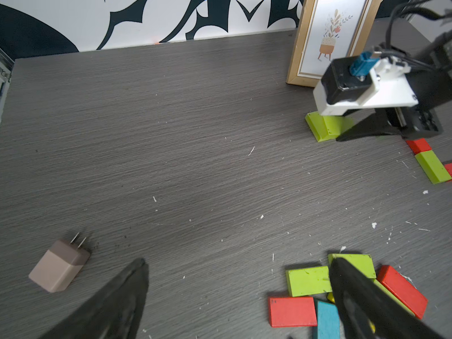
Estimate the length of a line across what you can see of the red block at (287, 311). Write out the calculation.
Real span ~ 6.0 cm
Edges: (269, 312), (315, 311)
Span in the image = sqrt((315 - 269)**2 + (312 - 311)**2) = 46 px
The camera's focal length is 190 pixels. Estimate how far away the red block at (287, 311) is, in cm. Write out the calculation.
Distance from the camera = focal length * real span / span in the image = 190 * 6.0 / 46 = 24.8 cm
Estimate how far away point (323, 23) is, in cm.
37.3
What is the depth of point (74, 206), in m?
0.29
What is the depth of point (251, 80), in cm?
43.9
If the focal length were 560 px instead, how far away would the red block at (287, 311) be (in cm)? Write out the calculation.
Distance from the camera = focal length * real span / span in the image = 560 * 6.0 / 46 = 73.0 cm
